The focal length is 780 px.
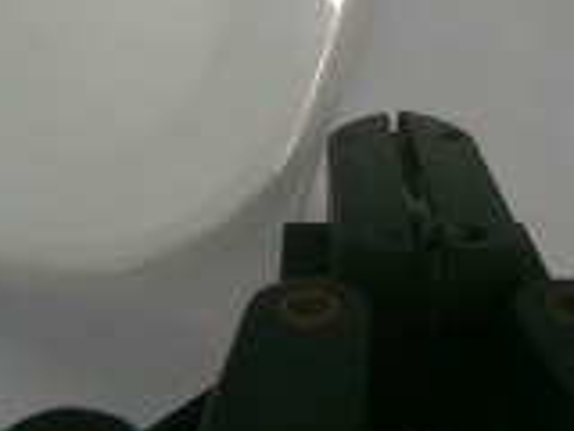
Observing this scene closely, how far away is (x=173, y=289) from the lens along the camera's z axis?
160 mm

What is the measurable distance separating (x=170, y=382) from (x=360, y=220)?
0.086m

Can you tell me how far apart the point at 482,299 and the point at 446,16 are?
0.096m

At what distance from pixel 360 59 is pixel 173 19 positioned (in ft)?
0.132

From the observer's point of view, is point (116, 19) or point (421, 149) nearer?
point (421, 149)

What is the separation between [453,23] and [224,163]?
0.056 metres

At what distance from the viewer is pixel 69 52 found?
16.3 centimetres

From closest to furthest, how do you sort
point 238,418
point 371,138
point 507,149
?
1. point 238,418
2. point 371,138
3. point 507,149

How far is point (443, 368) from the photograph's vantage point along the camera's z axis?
8.0cm

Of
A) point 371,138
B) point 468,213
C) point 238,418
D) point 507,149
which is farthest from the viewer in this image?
point 507,149

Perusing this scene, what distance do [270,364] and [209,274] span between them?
0.309ft

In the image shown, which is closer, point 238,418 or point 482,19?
point 238,418

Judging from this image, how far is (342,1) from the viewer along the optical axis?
16.0 centimetres

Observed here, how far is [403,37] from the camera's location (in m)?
0.160

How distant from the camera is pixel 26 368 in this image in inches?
6.31

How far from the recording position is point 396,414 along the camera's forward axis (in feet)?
0.268

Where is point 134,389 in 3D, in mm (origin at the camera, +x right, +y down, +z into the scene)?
(-30, 34, 159)

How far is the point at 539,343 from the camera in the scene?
68 millimetres

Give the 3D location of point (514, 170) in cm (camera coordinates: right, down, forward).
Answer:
(4.6, -0.9, 15.6)

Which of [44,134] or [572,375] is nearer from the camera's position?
[572,375]

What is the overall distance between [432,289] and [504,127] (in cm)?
8.7

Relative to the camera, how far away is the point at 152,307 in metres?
0.160

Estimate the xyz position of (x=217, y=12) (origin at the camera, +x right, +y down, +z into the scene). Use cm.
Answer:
(-1.5, -4.3, 16.2)
